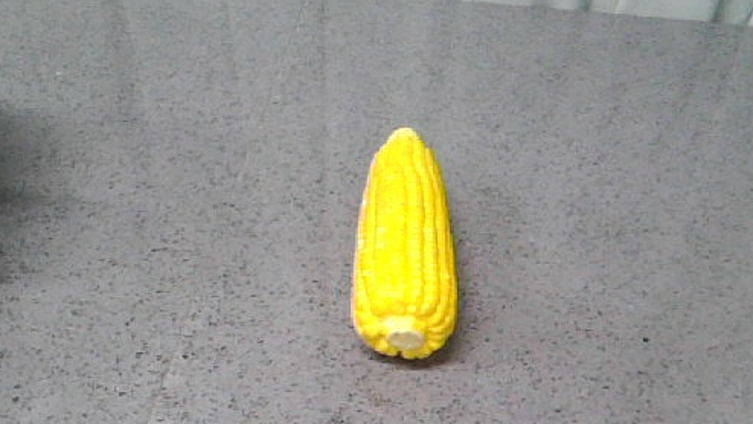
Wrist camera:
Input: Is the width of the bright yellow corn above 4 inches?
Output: No.
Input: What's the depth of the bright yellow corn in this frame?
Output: Around 13.7 inches.
